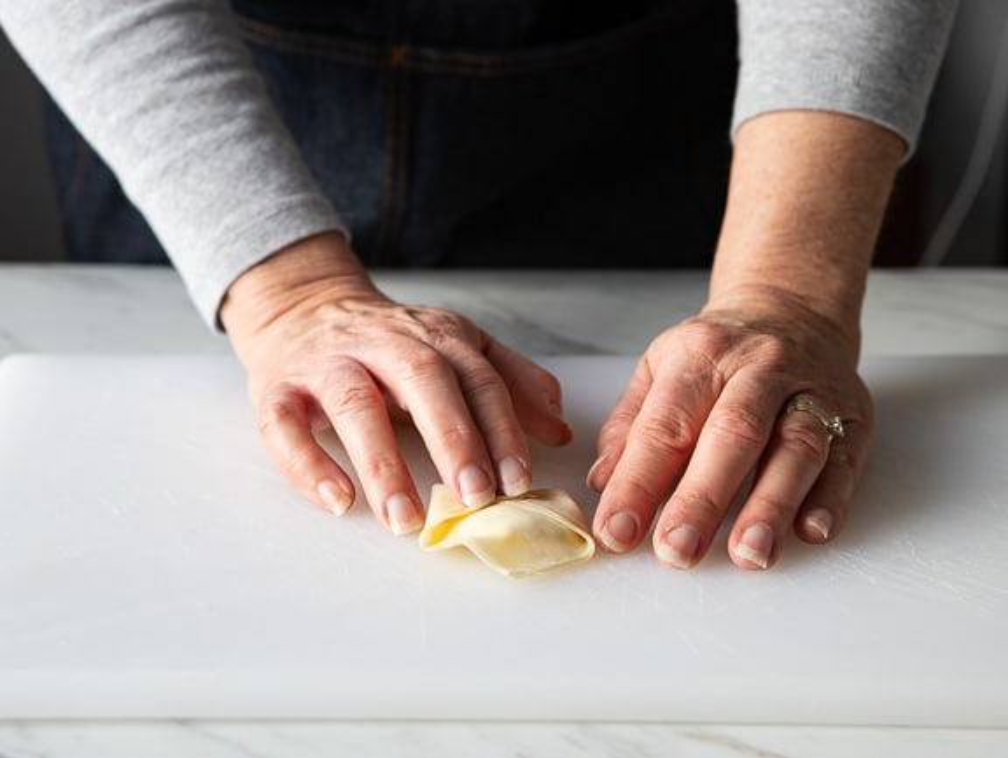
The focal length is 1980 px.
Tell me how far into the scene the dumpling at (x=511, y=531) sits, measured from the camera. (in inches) 25.4 in.
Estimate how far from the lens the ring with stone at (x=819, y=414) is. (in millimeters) 703 mm.
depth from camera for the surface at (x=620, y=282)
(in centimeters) 96.1 cm.
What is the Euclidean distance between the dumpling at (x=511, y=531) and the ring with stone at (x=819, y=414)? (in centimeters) 13.0 cm.
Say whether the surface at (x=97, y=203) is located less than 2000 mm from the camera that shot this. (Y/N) Y.
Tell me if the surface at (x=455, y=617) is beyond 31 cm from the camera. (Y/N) Y.
